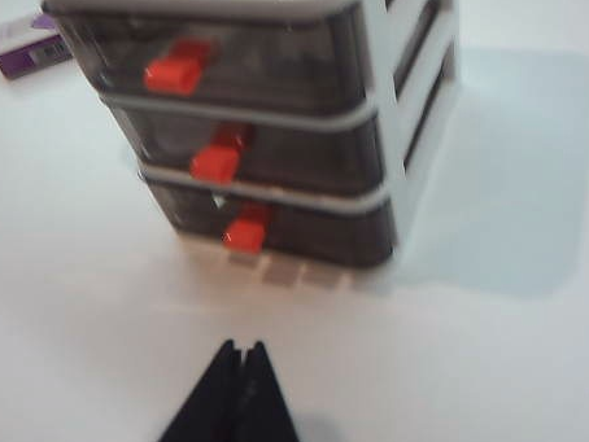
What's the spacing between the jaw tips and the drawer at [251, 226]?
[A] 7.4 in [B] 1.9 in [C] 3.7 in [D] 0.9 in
[A]
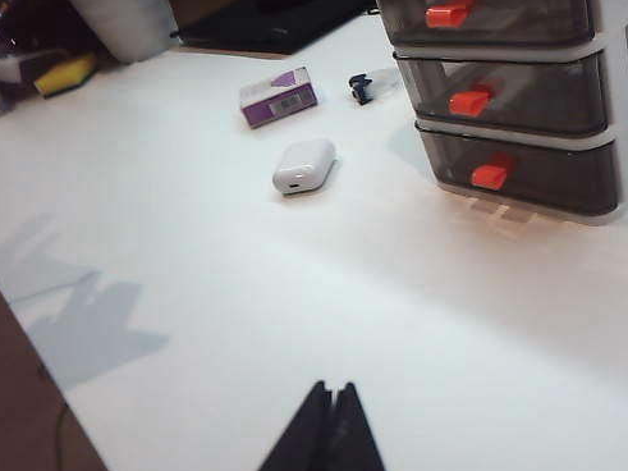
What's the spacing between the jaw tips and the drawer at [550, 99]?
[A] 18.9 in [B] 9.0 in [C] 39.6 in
[B]
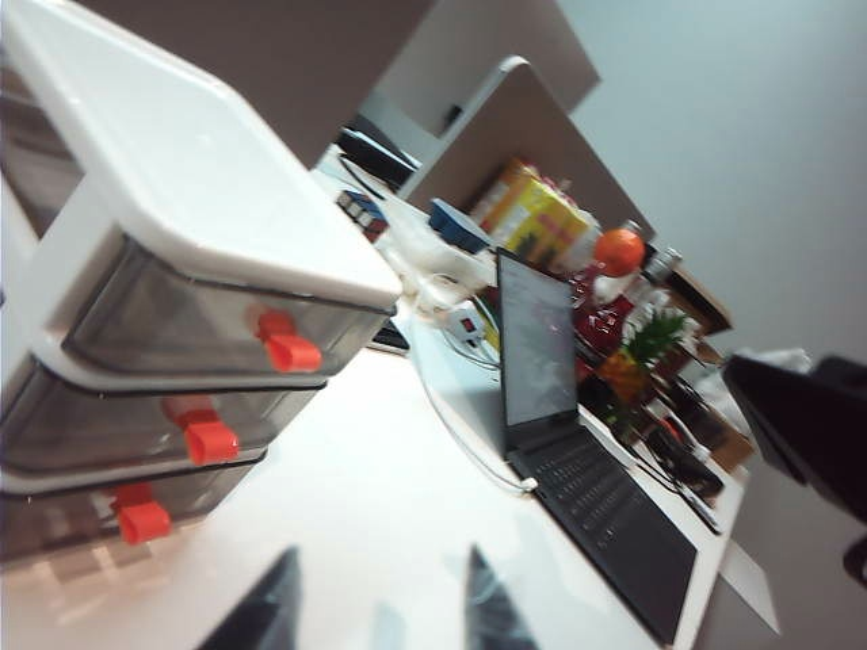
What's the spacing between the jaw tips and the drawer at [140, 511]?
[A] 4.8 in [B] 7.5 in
[B]
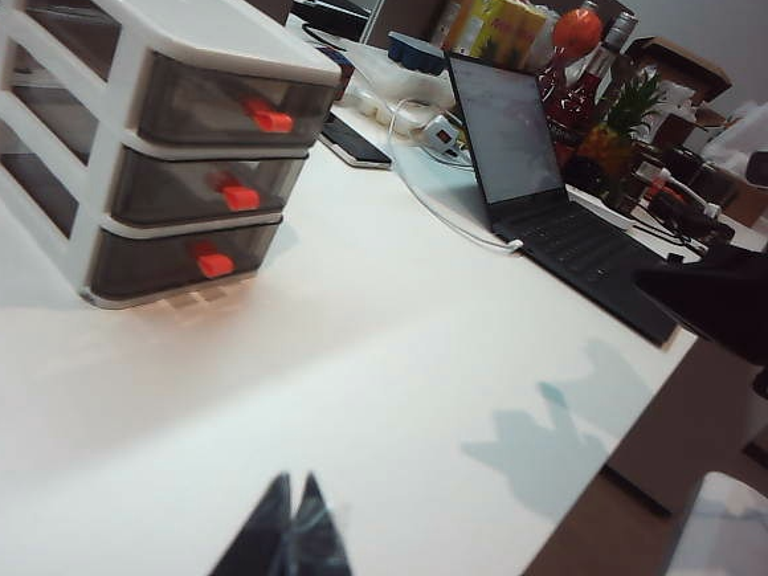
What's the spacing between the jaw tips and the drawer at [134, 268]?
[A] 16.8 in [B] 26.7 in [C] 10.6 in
[C]
